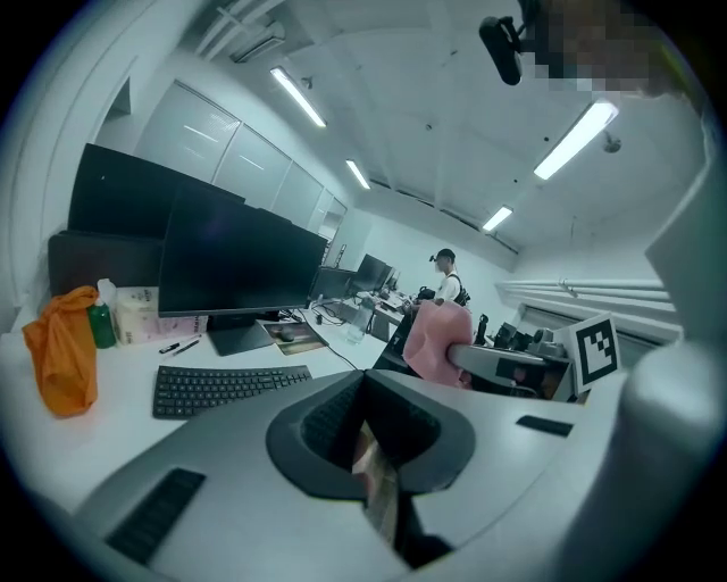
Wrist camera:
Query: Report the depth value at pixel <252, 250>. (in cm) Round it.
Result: 44
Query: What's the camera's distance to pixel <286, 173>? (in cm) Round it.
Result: 278
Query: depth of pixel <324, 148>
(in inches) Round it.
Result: 123
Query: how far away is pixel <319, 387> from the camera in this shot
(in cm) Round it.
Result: 8
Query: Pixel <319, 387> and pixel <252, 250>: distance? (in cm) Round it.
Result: 49
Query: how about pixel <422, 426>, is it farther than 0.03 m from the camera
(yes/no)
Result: yes
